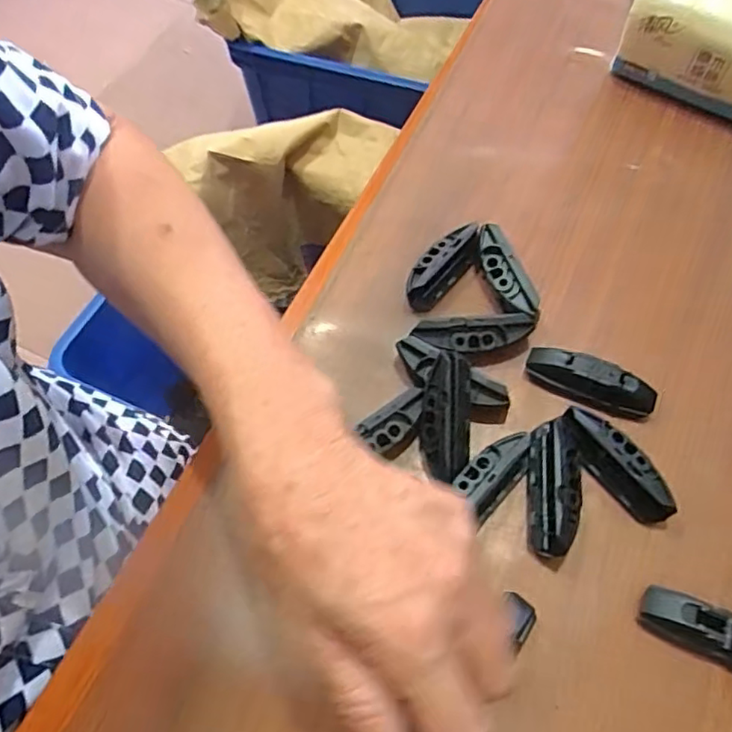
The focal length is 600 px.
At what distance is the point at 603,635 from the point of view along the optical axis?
0.284 meters

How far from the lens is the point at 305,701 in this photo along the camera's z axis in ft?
0.913

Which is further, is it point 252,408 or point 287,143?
point 287,143

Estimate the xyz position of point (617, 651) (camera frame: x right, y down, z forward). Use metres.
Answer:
(0.121, 0.138, 0.280)

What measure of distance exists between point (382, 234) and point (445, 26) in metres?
0.951

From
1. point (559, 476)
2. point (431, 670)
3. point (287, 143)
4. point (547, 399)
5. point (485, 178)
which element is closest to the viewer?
point (431, 670)

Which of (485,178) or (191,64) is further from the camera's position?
(191,64)

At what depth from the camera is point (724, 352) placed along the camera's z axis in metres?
0.353

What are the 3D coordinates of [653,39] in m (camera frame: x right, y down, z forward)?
(0.209, -0.236, 0.430)

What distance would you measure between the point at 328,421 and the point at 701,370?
0.794 feet

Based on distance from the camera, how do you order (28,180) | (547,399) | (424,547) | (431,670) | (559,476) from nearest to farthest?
(431,670), (424,547), (28,180), (559,476), (547,399)

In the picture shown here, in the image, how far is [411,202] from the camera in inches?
16.55

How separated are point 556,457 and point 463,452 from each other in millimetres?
50

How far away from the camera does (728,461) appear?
0.322 meters

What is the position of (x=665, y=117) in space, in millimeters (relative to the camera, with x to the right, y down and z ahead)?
(228, -188, 451)

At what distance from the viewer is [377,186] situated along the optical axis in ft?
1.391

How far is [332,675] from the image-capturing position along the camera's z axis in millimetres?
209

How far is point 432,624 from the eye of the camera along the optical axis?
194mm

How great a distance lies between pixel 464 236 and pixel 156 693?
0.304m

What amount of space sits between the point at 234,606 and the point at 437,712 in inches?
5.42

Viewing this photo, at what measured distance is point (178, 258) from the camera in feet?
0.885

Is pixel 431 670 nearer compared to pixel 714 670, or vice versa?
pixel 431 670
